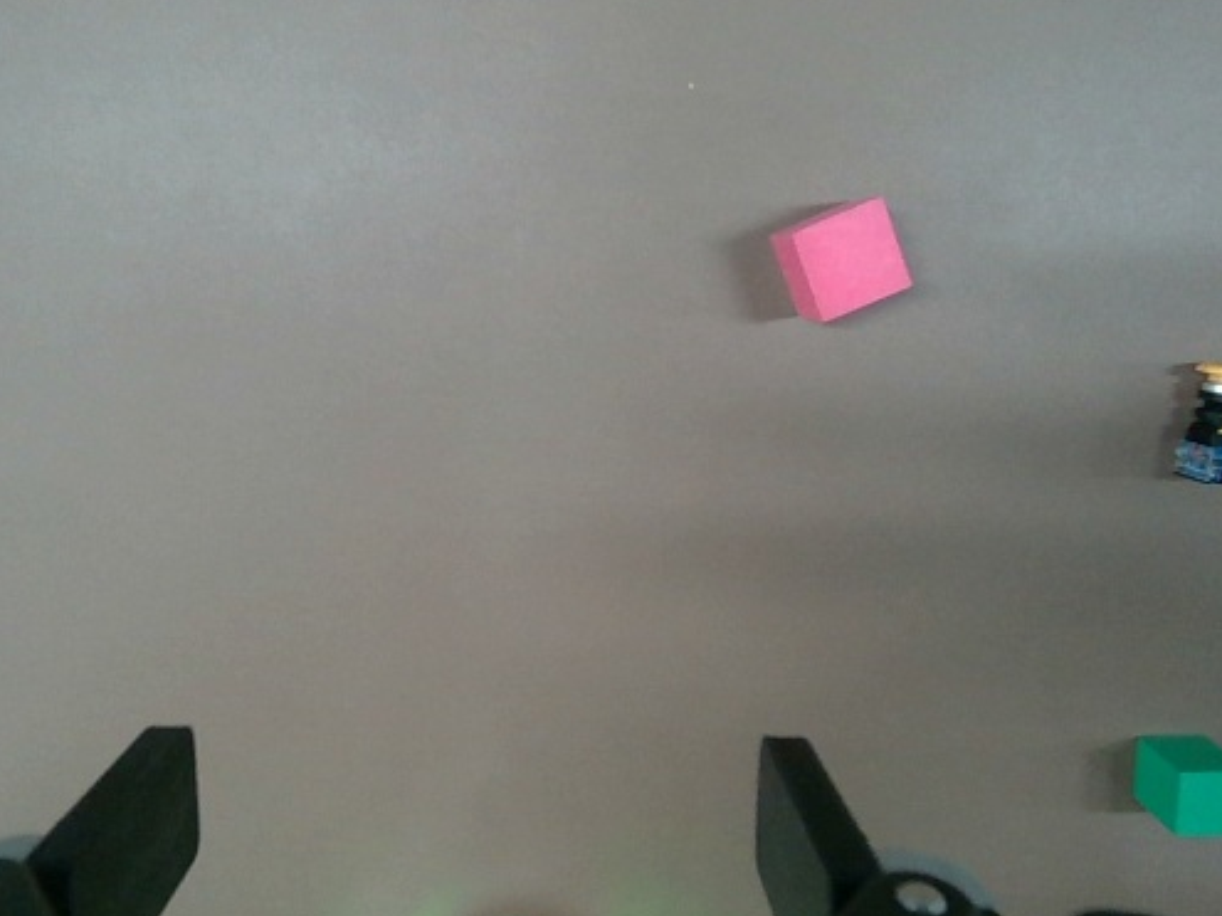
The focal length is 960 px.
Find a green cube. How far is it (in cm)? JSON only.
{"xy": [1198, 788], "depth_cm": 65.7}
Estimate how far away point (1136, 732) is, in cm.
70.3
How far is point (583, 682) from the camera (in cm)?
70.5
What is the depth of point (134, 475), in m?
0.685
